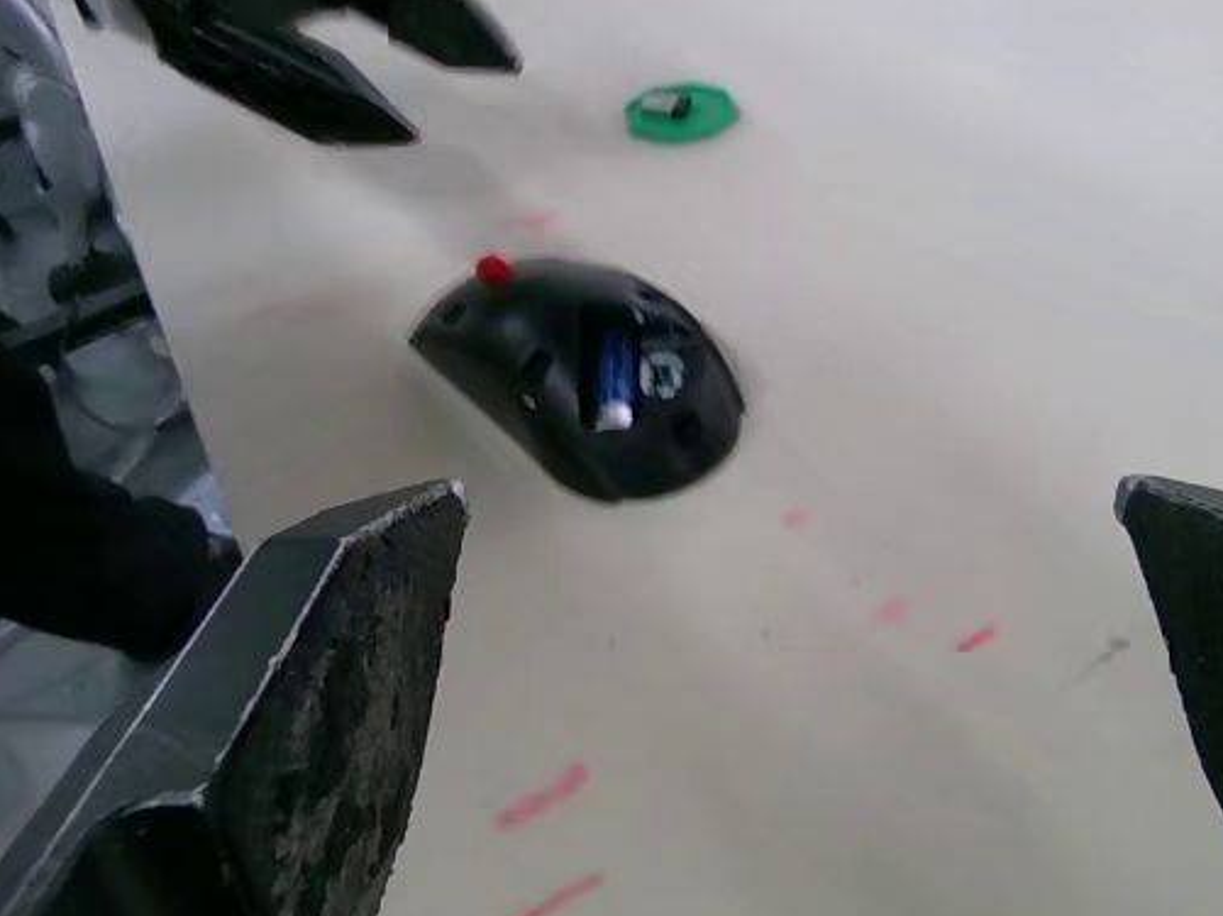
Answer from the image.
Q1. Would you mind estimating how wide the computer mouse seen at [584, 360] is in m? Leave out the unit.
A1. 0.058

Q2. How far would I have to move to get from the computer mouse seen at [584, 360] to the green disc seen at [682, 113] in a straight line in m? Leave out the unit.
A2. 0.185

